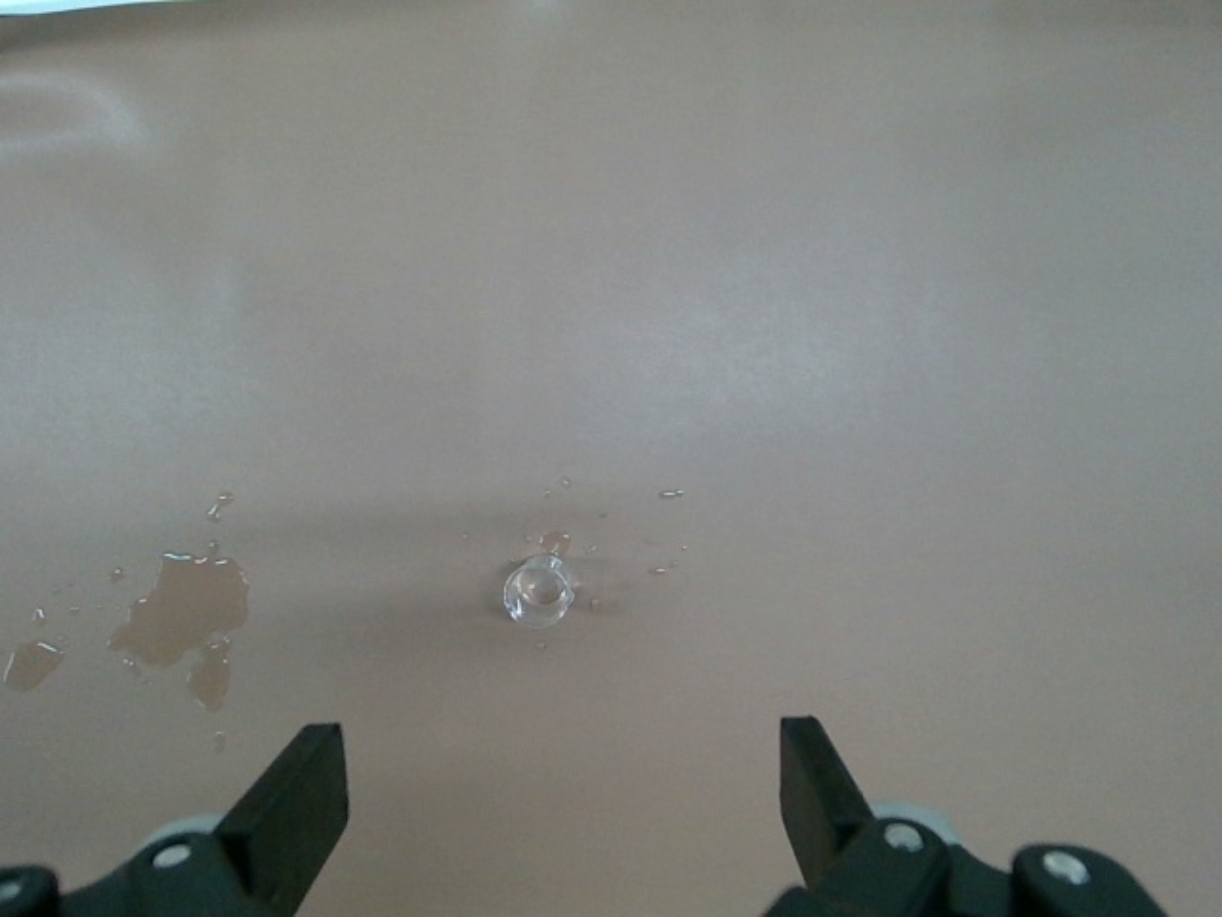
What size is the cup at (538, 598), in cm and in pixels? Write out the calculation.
Real size: about 6.3 cm
Endpoints: (538, 554), (538, 627)
Size in pixels = 627 - 554 = 73 px
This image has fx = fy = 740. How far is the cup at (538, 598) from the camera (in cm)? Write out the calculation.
Distance from the camera = focal length * real size / size in pixels = 740 * 6.3 / 73 = 63.9 cm
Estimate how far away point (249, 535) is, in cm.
63.3
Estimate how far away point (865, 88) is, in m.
0.60
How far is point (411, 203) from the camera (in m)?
0.61
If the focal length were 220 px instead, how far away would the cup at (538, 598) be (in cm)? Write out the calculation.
Distance from the camera = focal length * real size / size in pixels = 220 * 6.3 / 73 = 19.0 cm
